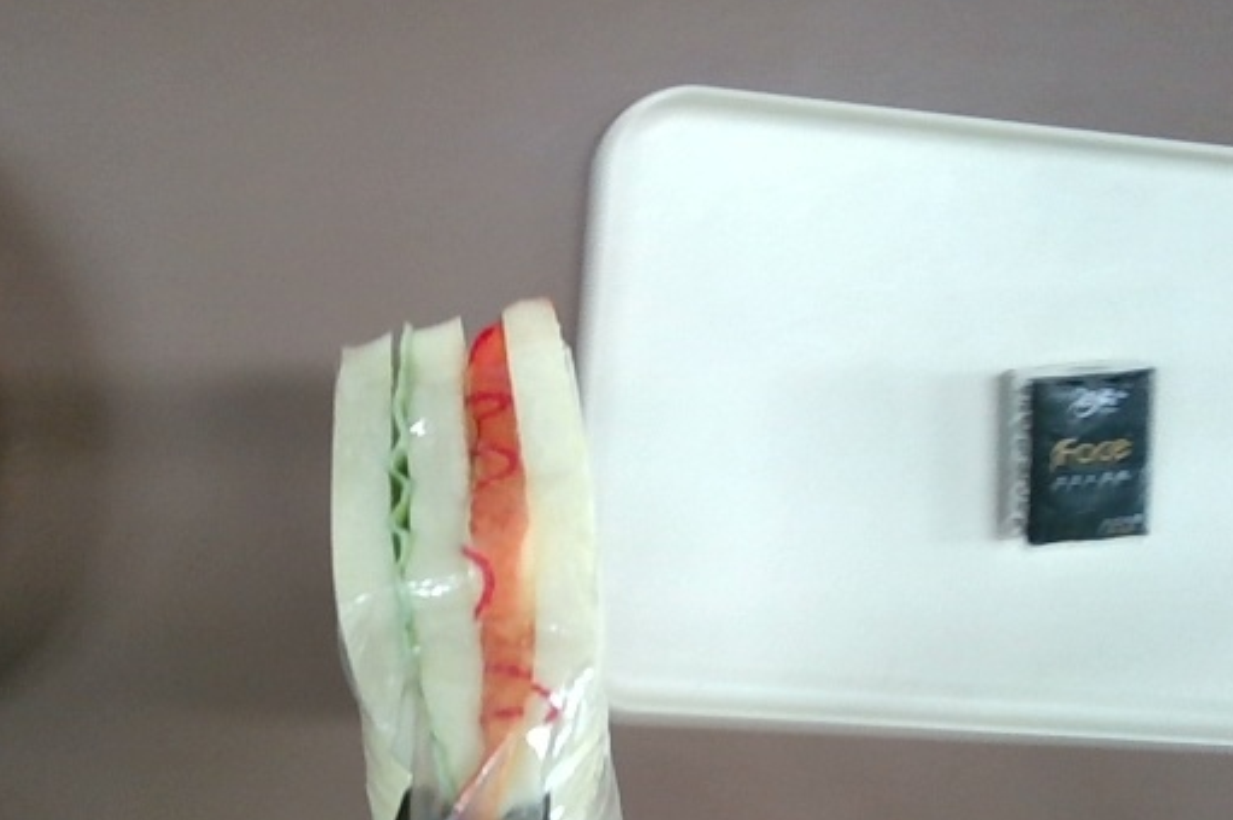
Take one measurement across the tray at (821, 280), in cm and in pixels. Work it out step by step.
Real span ≈ 27.2 cm
Edge pixels: (959, 732), (990, 121)
Apparent span = sqrt((990 - 959)^2 + (732 - 121)^2) = 612 px
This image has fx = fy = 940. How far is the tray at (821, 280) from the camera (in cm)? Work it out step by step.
Distance = focal length * real span / apparent span = 940 * 27.2 / 612 = 41.8 cm
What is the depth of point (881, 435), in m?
0.405
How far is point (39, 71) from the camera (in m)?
0.360
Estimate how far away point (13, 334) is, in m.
0.379
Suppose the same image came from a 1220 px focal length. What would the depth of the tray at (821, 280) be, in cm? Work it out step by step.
Distance = focal length * real span / apparent span = 1220 * 27.2 / 612 = 54.2 cm
